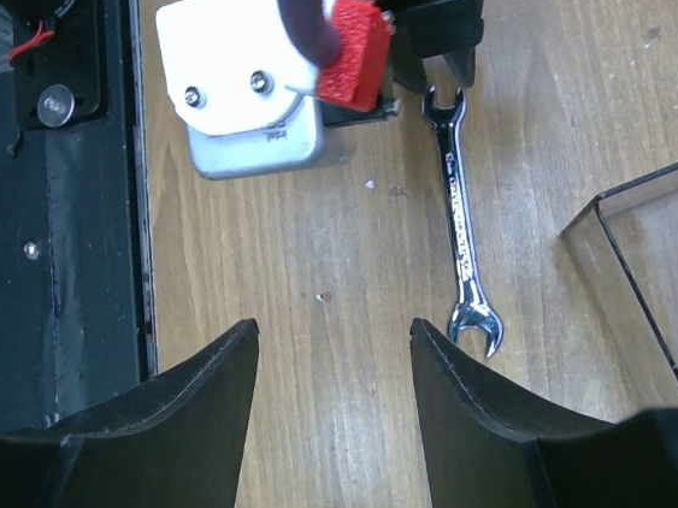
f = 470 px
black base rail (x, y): (60,218)
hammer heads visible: Nope
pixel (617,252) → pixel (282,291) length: 176 millimetres
